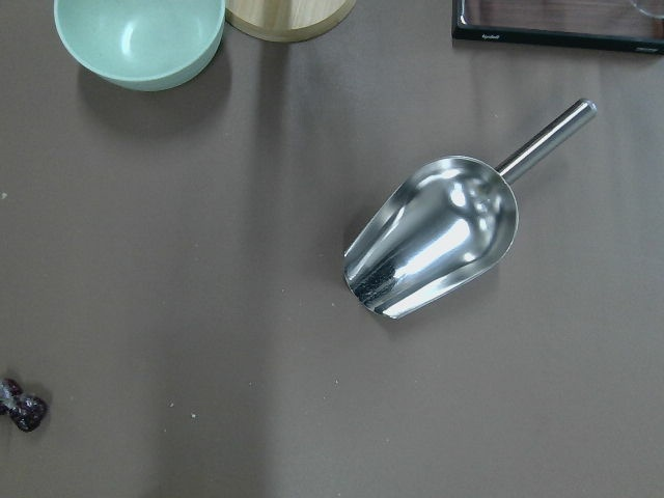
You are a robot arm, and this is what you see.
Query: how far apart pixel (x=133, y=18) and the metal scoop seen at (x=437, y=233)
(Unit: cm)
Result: Approx. 32.8 cm.
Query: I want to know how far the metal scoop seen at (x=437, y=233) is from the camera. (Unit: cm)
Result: Approx. 39.2 cm.
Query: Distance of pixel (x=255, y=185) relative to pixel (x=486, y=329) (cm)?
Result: Approx. 23.2 cm.
